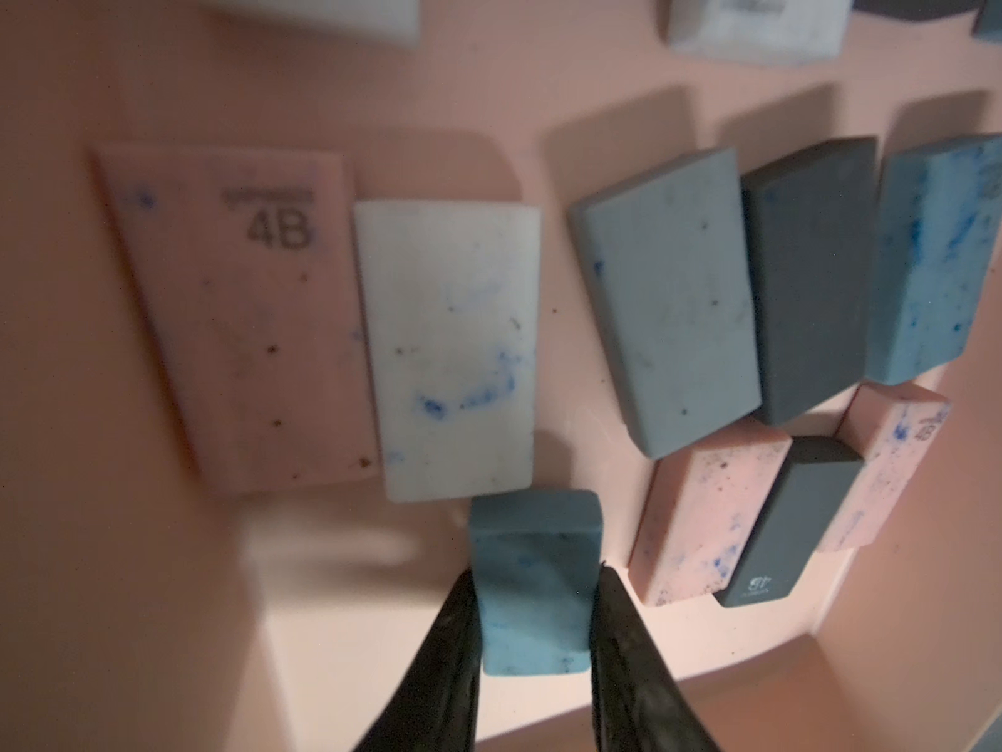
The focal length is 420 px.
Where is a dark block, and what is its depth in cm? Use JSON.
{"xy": [820, 468], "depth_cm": 9.4}
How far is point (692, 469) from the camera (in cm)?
8.1
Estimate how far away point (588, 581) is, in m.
0.08
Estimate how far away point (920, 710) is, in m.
0.12
